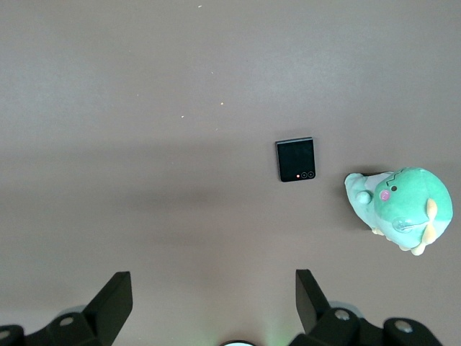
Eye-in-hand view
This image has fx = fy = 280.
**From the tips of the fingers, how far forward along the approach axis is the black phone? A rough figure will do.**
395 millimeters

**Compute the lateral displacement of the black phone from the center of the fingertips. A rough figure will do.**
140 millimeters right

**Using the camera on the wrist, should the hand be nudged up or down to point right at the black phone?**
up

